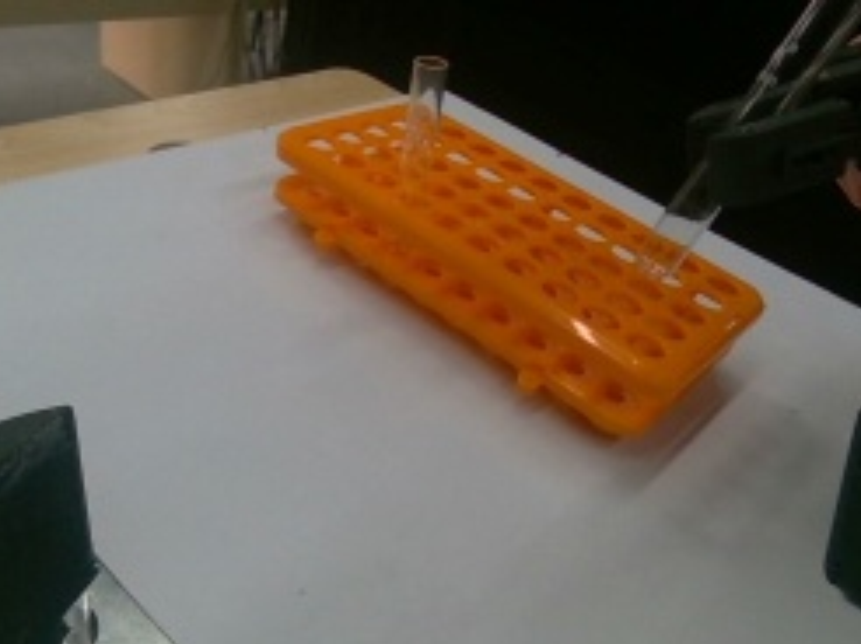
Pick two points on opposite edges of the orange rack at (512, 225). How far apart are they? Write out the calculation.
Physical span ≈ 24.5 cm
Edges: (282, 136), (701, 376)
Span in pixels = √((701 − 282)² + (376 − 136)²) = 483 px
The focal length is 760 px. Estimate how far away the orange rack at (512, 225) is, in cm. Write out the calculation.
Distance from the camera = focal length × physical span / span in pixels = 760 × 24.5 / 483 = 38.6 cm
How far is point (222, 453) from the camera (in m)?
0.298
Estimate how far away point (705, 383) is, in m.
0.399
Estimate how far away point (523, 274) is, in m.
0.354
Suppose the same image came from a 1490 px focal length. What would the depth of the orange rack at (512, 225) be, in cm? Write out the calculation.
Distance from the camera = focal length × physical span / span in pixels = 1490 × 24.5 / 483 = 75.6 cm
